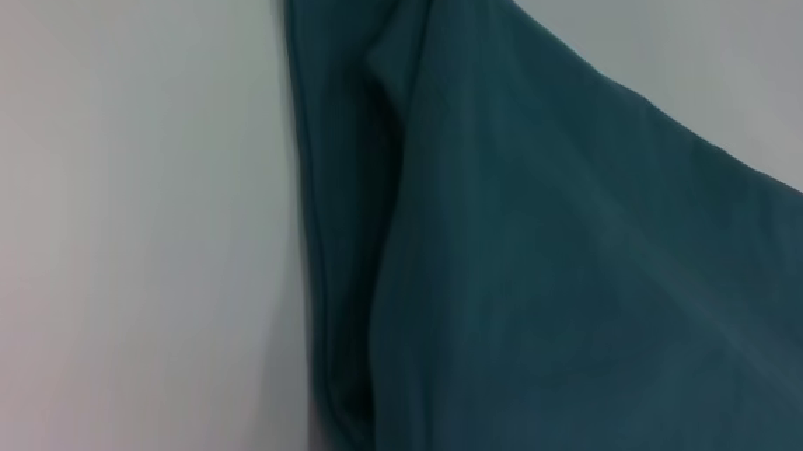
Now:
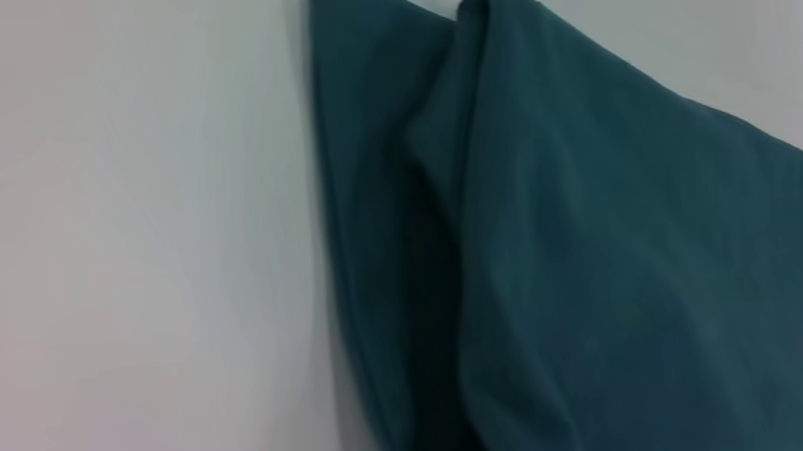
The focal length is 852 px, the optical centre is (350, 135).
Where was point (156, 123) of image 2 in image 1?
[153, 15]
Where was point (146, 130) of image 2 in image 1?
[145, 19]
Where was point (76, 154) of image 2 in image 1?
[87, 27]
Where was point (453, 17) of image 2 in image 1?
out of view
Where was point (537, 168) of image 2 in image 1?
[470, 108]
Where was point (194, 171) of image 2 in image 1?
[185, 59]
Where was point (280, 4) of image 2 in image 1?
out of view
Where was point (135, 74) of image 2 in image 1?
out of view
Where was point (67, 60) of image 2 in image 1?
out of view
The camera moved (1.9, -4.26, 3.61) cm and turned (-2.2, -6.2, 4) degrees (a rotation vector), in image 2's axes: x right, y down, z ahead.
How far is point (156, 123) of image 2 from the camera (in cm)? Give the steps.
In image 1: (153, 15)
Lens distortion: small
Without the rotation = (153, 15) rotated by (2.2, 6.2, -4) degrees = (238, -5)
Parallax in y = -5 - 123 = -128 px
Pixels from centre = -5 - 135 = -140 px
Depth = (focal length × move down - pixels from centre × move ahead) / parallax = (852 × (-4.26) - (-140) × 3.61) / (-128) = (-3629.52 - (-505.4)) / (-128) = -3124.12 / (-128) = 24.4 cm
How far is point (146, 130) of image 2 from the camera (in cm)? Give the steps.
In image 1: (145, 19)
Lens distortion: small
Without the rotation = (145, 19) rotated by (2.2, 6.2, -4) degrees = (231, -1)
Parallax in y = -1 - 130 = -131 px
Pixels from centre = -1 - 135 = -136 px
Depth = (focal length × move down - pixels from centre × move ahead) / parallax = (852 × (-4.26) - (-136) × 3.61) / (-131) = (-3629.52 - (-490.96)) / (-131) = -3138.56 / (-131) = 24.0 cm
